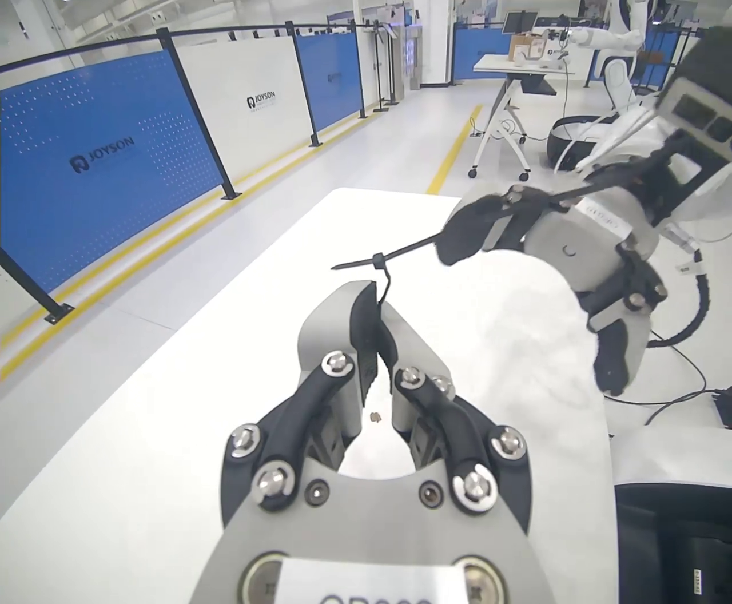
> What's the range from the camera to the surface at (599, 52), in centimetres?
170.8 cm
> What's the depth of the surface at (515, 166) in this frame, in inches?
88.4 in
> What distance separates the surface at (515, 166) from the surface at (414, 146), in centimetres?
109.0 cm
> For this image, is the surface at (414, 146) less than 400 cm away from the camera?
yes
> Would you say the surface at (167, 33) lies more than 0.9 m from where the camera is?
yes
